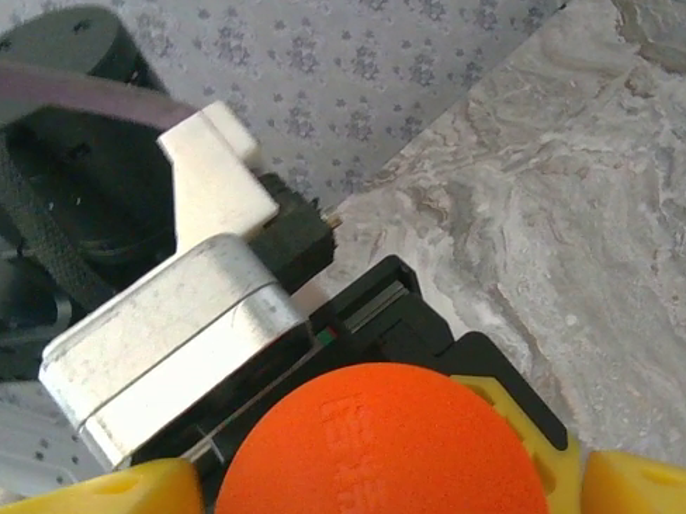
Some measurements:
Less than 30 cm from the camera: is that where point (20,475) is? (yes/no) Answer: No
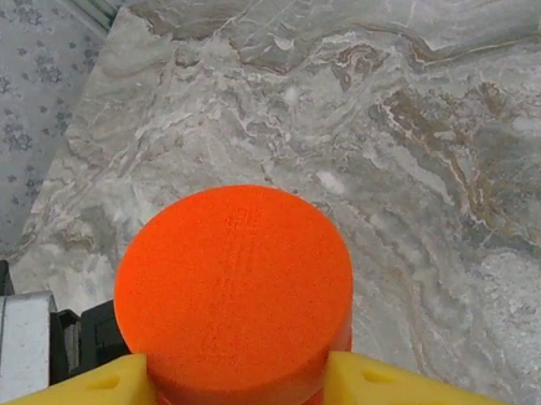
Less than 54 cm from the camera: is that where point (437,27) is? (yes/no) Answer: Yes
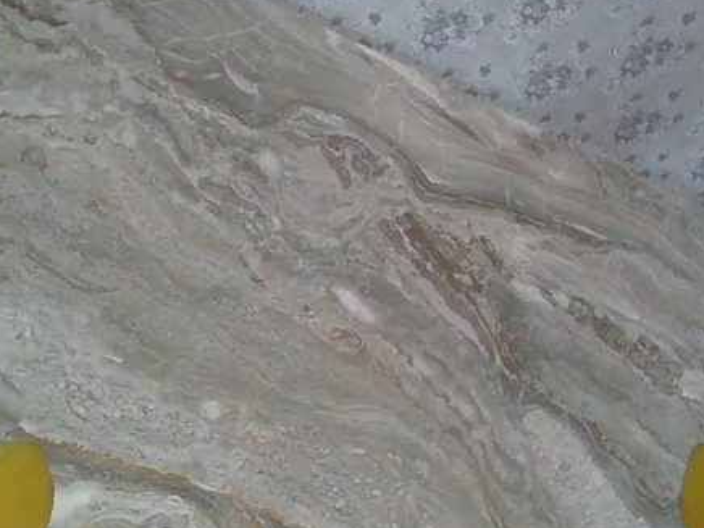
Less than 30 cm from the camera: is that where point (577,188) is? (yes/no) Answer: No
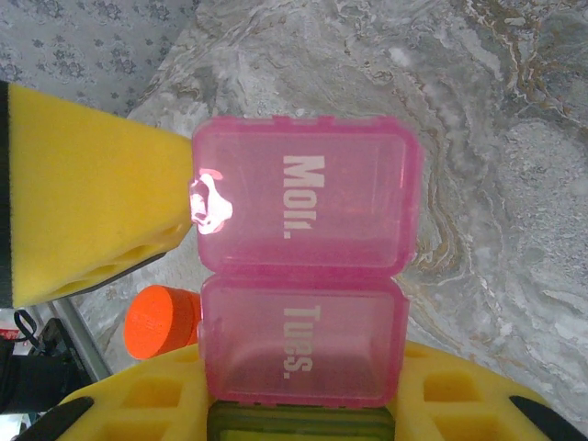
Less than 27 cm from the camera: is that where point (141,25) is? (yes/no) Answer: No
